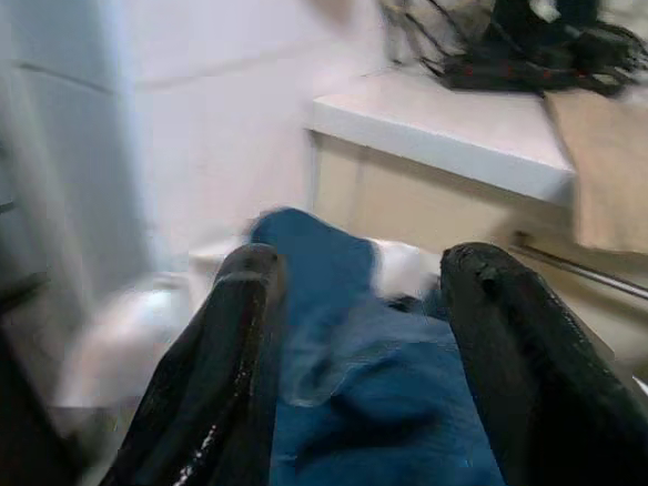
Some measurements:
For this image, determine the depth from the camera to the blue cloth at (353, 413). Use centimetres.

23.4

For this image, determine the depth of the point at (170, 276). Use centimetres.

28.1

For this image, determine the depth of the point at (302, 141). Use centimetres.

50.1

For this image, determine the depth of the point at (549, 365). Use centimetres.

6.1

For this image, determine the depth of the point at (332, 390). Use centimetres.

24.2

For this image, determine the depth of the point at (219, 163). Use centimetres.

39.4

